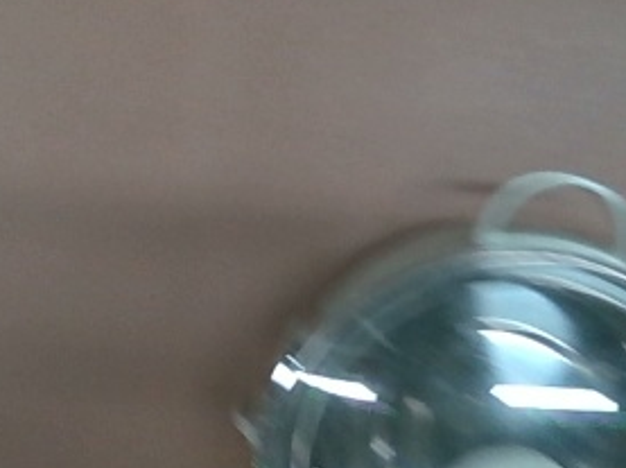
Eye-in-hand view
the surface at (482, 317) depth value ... 49.4 cm
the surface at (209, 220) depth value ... 54.9 cm
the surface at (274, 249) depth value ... 54.6 cm
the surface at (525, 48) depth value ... 51.9 cm
